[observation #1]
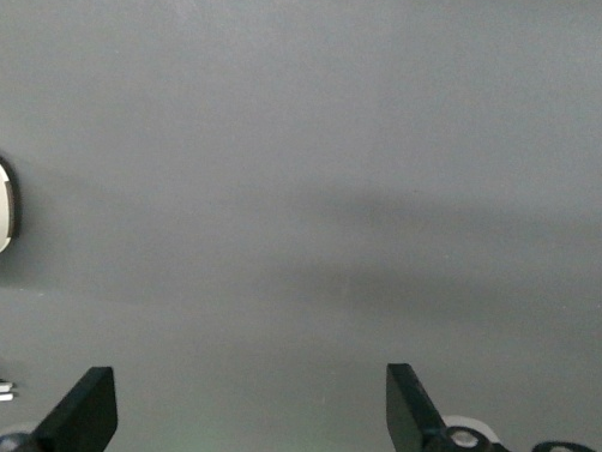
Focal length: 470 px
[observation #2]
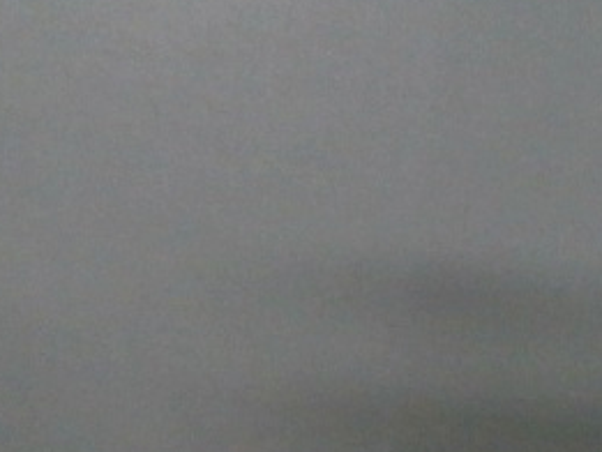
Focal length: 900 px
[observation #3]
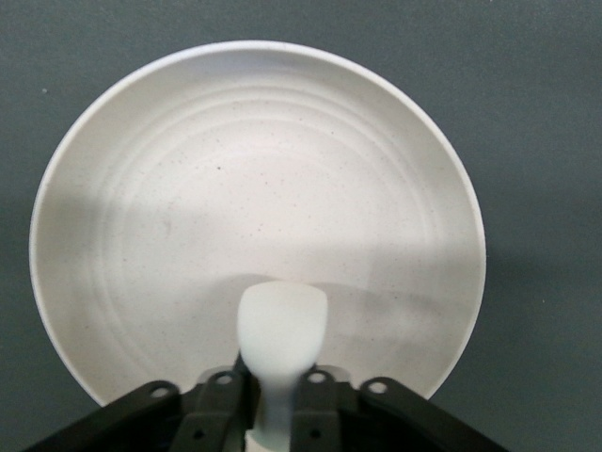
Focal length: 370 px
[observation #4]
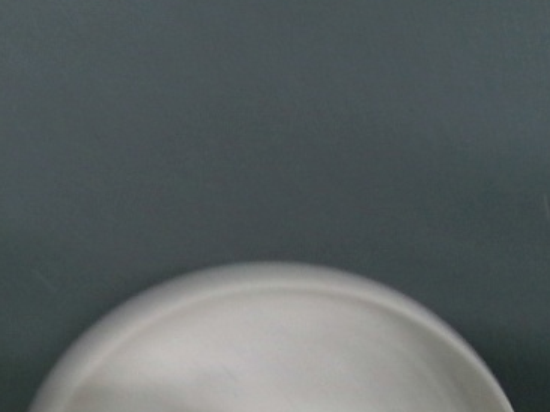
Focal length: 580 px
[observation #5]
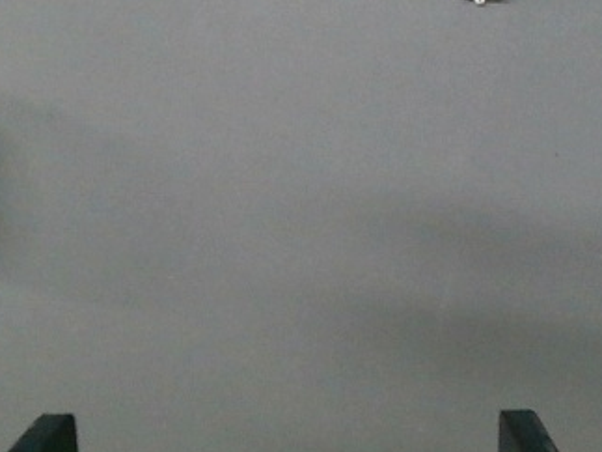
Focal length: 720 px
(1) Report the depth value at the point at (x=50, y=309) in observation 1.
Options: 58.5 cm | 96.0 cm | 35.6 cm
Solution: 58.5 cm
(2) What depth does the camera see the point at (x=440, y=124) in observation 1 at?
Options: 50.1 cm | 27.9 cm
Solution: 50.1 cm
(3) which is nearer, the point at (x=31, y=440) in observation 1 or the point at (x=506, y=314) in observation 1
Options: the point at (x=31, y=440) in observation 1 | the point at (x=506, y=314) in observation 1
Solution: the point at (x=31, y=440) in observation 1
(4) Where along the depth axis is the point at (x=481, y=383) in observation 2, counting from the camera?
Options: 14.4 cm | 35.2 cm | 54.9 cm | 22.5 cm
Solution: 54.9 cm
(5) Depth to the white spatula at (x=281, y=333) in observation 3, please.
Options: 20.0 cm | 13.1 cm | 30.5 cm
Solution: 13.1 cm
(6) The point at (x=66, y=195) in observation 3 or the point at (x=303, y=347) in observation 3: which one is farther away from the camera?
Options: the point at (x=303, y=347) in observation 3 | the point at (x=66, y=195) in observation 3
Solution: the point at (x=66, y=195) in observation 3
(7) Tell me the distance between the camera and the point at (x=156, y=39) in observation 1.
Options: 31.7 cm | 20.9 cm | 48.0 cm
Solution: 48.0 cm
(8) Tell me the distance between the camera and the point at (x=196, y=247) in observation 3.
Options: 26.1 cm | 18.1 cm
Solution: 18.1 cm
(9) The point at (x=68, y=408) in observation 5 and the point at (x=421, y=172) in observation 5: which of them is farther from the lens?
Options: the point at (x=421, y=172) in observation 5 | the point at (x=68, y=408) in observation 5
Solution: the point at (x=68, y=408) in observation 5
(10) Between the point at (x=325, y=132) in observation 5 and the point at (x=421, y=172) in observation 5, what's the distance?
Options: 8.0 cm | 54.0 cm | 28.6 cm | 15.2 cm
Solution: 8.0 cm
